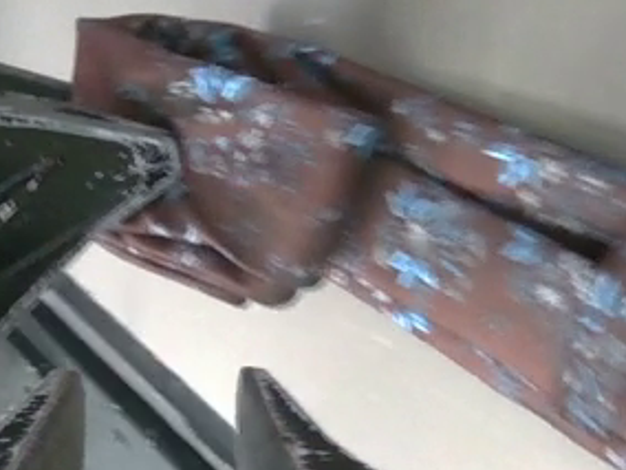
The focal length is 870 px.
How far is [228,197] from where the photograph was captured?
211 mm

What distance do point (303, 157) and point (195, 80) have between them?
31 millimetres

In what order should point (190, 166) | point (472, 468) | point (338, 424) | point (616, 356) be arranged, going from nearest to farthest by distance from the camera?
point (616, 356), point (190, 166), point (472, 468), point (338, 424)

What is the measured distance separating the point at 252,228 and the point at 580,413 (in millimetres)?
84

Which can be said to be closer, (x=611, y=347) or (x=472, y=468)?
(x=611, y=347)

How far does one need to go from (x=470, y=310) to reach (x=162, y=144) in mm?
82

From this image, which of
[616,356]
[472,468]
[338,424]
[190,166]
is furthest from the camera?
[338,424]

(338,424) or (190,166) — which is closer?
(190,166)

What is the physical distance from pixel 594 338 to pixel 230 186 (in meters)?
0.087

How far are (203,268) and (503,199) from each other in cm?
7.4

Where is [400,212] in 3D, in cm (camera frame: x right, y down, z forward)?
(2.0, -0.5, 21.3)

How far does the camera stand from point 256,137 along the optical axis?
20.3 cm

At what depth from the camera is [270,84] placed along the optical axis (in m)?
0.202

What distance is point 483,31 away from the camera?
20.2cm

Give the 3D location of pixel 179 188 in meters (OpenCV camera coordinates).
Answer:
(-0.033, -0.011, 0.213)

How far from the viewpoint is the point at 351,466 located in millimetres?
100

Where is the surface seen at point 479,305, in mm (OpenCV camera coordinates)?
(37, 16, 205)

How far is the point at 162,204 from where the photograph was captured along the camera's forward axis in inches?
8.47

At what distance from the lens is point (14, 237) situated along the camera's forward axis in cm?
18.5

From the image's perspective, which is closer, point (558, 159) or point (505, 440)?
point (558, 159)

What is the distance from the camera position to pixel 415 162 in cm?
21.3

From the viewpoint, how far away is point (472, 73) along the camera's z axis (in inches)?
8.12

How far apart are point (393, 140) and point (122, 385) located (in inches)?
7.36
